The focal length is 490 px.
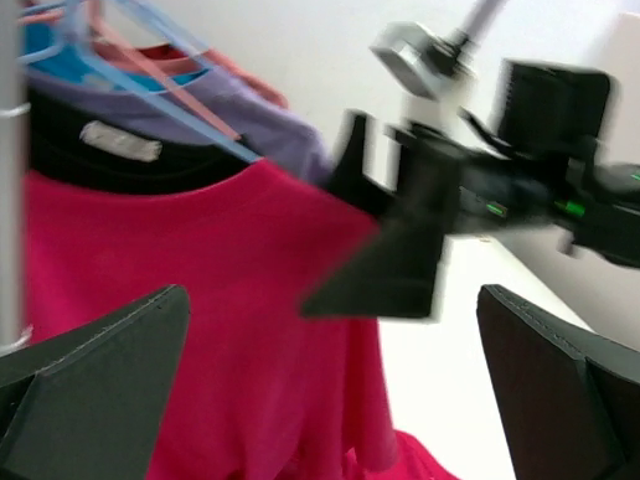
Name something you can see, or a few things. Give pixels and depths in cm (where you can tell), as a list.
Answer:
- light-blue hanger wire [206,133]
- t-shirt [199,309]: 31.3 cm

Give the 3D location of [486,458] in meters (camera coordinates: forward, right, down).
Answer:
(0.568, 0.201, 0.263)

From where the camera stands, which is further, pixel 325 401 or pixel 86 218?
pixel 325 401

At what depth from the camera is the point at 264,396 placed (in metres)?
0.336

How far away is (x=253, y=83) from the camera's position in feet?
1.801

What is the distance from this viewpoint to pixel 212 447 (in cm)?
34.3

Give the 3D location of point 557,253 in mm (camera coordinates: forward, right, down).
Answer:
(1055, 534, 31)

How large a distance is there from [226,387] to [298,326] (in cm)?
6.5

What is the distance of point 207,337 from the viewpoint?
1.056ft

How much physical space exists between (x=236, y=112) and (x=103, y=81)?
0.126 meters

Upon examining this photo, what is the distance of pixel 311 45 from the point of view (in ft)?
2.498

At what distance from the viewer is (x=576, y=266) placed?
3.317 ft

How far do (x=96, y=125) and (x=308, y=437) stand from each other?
0.281 metres

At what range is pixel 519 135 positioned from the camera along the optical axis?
29.7 cm

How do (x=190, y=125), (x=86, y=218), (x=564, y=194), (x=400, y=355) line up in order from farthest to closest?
(x=400, y=355), (x=190, y=125), (x=564, y=194), (x=86, y=218)

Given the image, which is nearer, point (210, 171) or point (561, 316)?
point (210, 171)

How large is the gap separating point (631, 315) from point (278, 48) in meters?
0.808

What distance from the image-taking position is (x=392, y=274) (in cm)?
26.1
